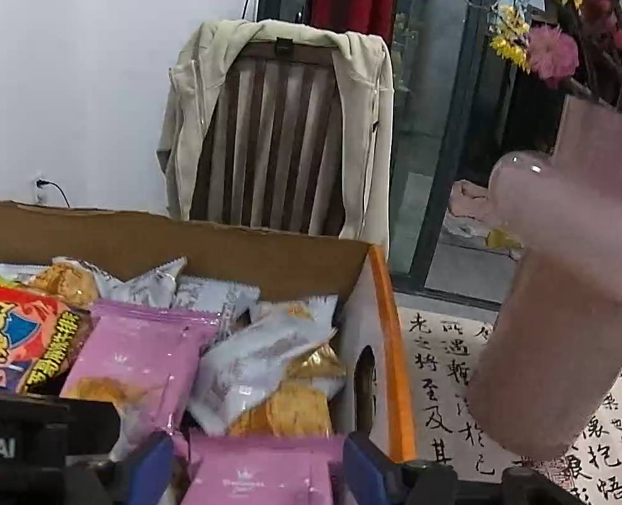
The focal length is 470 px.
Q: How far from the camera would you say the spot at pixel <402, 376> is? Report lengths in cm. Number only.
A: 19.2
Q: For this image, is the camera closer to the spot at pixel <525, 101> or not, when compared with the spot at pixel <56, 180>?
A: nope
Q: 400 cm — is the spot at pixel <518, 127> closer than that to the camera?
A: yep
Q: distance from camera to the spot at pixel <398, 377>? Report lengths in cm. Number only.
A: 19.1
